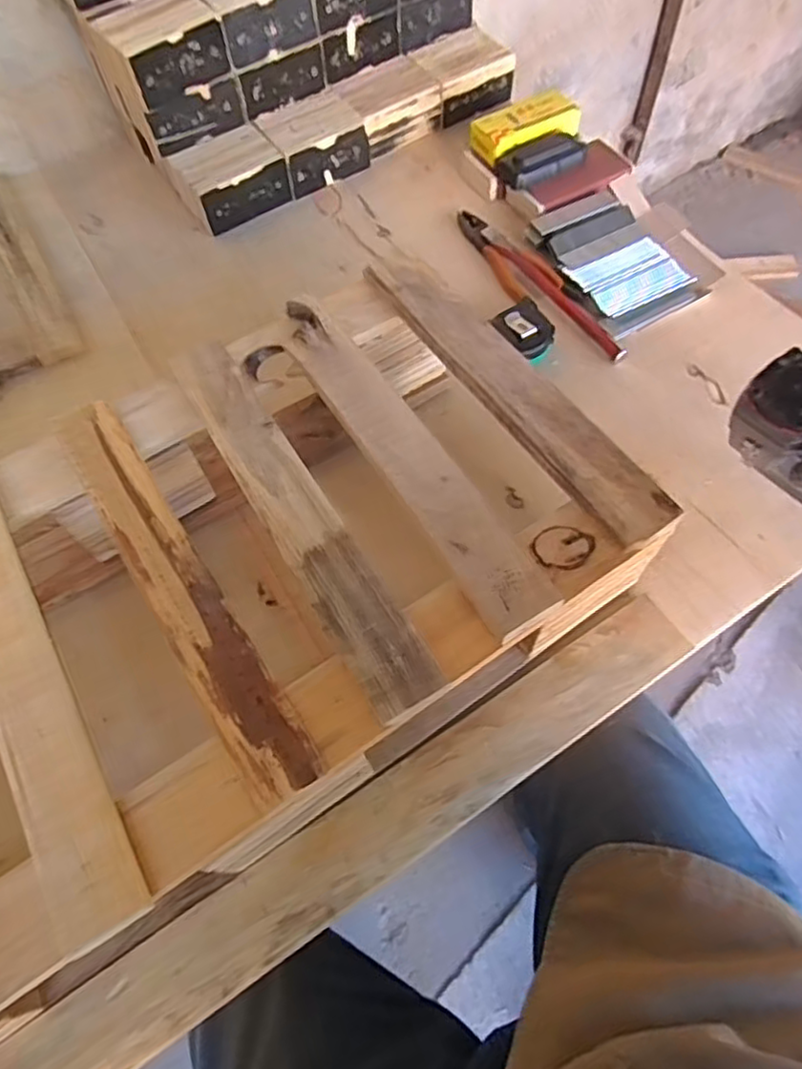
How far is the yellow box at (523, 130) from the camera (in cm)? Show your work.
Opposite edges: (469, 147), (579, 106)
Real size ≈ 14.4 cm
Apparent size = √((579 − 469)² + (147 − 106)²) = 117 px
Focal length ≈ 650 px
Depth = focal length × real size / apparent size = 650 × 14.4 / 117 = 80.0 cm
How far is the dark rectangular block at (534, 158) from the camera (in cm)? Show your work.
Opposite edges: (498, 179), (580, 140)
Real size ≈ 11.1 cm
Apparent size = √((580 − 498)² + (179 − 140)²) = 91 px
Depth = focal length × real size / apparent size = 650 × 11.1 / 91 = 79.3 cm
